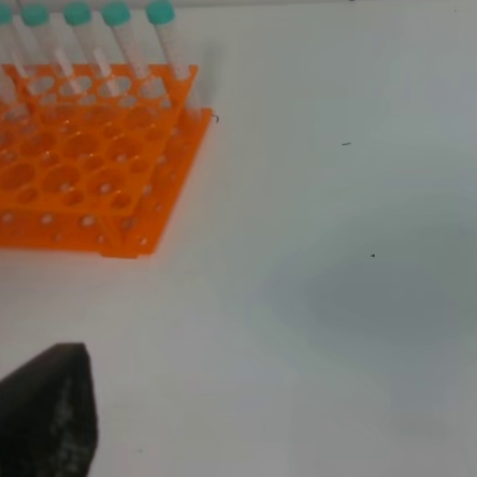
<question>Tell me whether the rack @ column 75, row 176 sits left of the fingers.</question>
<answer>Yes.</answer>
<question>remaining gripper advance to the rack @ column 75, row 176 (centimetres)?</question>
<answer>Roughly 36.2 centimetres.</answer>
